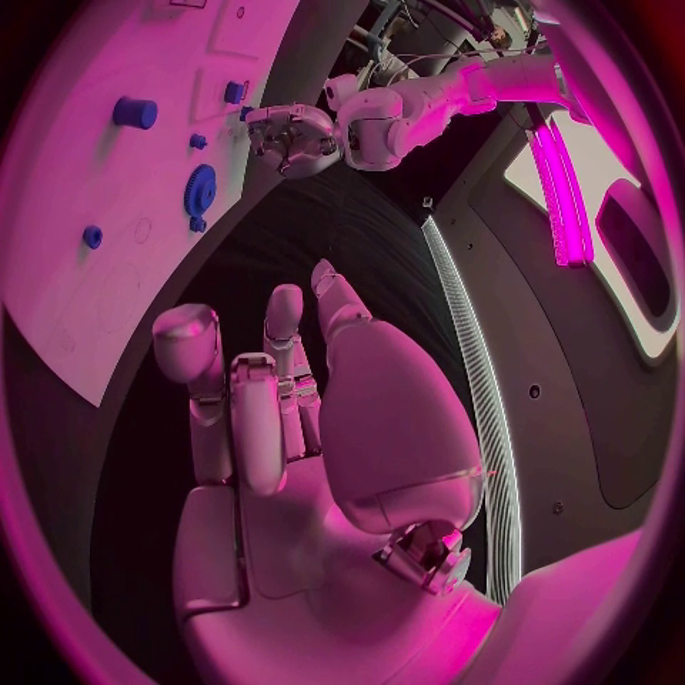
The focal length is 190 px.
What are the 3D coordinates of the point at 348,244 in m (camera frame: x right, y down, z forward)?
(0.081, -0.545, 1.262)

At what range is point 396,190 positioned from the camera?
2.480 meters

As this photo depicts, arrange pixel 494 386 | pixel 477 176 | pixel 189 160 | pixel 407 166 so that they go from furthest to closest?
pixel 407 166 > pixel 477 176 > pixel 494 386 > pixel 189 160

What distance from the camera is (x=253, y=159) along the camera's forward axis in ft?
1.026

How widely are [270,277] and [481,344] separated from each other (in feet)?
5.208

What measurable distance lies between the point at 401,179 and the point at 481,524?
321.5cm

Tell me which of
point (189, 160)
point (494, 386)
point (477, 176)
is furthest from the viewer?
point (477, 176)

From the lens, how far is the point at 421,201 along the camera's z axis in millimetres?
2539

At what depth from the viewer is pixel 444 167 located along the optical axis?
2076mm

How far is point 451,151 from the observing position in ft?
6.192

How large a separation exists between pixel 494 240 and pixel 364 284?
4.824ft

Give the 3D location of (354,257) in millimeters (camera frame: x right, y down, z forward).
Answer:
(116, -456, 1227)

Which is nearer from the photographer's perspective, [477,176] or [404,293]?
[404,293]

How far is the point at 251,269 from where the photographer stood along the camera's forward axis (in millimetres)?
766

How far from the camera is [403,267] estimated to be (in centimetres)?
156.5

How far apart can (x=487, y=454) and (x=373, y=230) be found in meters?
1.670

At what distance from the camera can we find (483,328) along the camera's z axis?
1358mm

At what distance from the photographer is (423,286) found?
1.629 meters

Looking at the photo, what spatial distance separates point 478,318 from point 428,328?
0.567m

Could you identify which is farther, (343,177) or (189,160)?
(343,177)

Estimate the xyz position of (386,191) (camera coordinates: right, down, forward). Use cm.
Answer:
(72.9, -181.1, 248.8)

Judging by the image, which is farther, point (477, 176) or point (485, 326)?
point (477, 176)

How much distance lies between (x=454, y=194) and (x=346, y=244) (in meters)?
2.141
